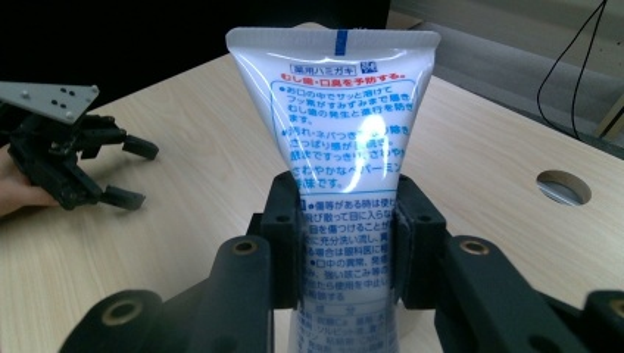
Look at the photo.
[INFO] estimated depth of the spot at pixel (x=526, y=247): 11.7 inches.
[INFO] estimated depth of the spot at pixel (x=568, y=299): 10.3 inches.
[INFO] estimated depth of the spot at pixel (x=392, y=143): 3.5 inches.
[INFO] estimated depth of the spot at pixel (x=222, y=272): 2.5 inches.
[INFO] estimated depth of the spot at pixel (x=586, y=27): 41.7 inches.
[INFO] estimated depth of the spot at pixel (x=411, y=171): 14.6 inches.
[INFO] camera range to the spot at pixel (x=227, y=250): 2.7 inches.
